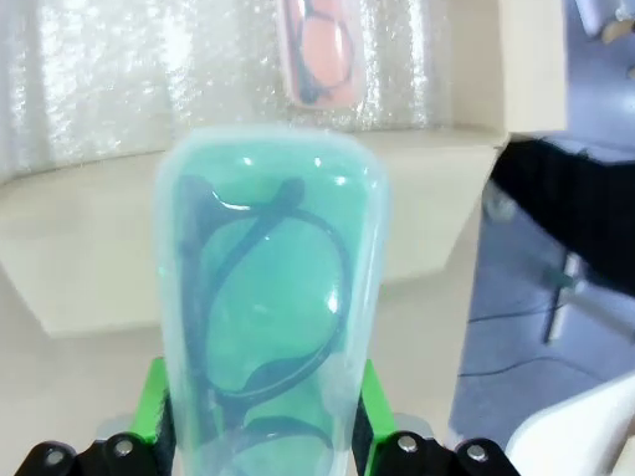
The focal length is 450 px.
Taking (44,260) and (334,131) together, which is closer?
(44,260)

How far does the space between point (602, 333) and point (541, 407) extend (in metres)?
0.49

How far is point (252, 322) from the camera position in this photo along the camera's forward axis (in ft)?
0.36

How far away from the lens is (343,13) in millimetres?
311

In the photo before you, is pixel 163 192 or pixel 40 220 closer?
pixel 163 192

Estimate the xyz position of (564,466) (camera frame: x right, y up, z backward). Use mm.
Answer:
(476, -421, -685)

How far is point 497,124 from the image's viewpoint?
0.30 meters

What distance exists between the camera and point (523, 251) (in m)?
1.60

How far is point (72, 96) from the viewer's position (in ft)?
0.93

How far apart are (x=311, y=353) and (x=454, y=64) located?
29.8 centimetres

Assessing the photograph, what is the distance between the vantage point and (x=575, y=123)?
157.1cm

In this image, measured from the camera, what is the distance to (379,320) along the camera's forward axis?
0.42 meters

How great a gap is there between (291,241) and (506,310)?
174.9cm

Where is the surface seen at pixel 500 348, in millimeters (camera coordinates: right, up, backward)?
(755, -443, -1712)

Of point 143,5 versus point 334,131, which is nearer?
point 143,5

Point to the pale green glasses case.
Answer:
(264, 323)

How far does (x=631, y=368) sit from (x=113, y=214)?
2896mm

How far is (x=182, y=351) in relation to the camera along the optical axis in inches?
4.37
